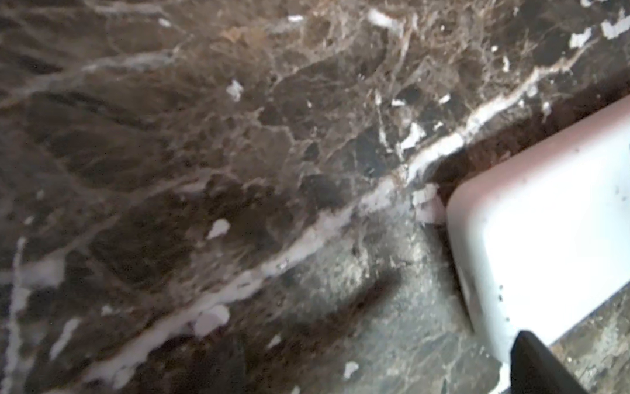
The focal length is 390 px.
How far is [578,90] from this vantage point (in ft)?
0.414

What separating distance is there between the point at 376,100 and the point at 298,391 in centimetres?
7.6

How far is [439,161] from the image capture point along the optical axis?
4.54 inches

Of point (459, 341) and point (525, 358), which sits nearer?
point (525, 358)

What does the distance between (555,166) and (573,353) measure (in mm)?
81

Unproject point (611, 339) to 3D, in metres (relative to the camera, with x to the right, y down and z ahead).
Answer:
(0.120, 0.054, 0.154)

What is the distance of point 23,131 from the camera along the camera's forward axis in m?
0.087

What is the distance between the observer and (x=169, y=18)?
3.50 inches

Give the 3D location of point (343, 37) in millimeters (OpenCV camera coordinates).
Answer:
(8, -40, 100)

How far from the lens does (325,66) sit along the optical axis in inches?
3.95

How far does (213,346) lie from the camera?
0.107 metres

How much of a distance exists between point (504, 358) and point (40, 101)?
13.1cm

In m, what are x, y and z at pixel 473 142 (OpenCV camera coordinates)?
(0.050, -0.016, 0.118)

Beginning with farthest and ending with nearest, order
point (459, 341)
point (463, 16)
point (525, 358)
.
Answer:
point (459, 341) → point (463, 16) → point (525, 358)

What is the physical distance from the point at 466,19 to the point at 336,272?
80 mm

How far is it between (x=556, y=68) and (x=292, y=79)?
93 millimetres

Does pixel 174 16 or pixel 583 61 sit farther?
pixel 583 61

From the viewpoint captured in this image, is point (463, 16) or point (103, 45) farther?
point (463, 16)

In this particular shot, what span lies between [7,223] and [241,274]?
0.048 m

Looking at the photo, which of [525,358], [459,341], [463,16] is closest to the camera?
[525,358]

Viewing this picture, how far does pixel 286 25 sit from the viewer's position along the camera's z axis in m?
0.096

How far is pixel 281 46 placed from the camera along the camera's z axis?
96 mm

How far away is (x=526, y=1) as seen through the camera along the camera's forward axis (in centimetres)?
11.3
